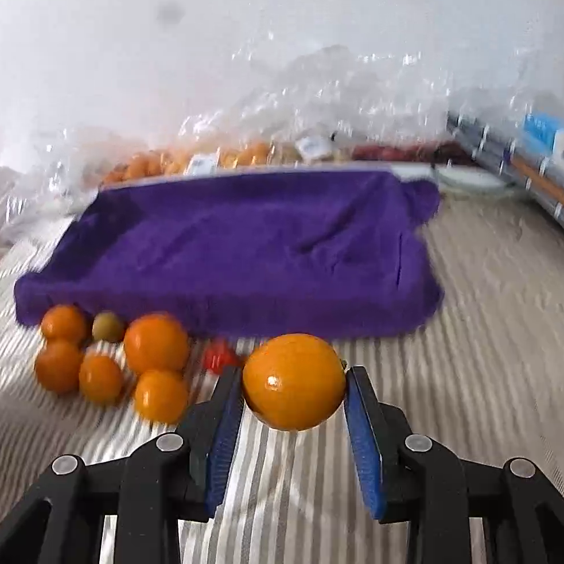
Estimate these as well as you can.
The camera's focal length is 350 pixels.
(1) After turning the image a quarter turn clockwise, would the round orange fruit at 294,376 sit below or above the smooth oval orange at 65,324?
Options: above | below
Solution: below
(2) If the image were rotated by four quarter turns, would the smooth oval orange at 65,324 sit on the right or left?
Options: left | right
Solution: left
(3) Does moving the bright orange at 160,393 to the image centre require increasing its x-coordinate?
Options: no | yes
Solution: yes
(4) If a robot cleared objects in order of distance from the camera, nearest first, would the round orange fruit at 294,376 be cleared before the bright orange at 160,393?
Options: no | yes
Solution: yes
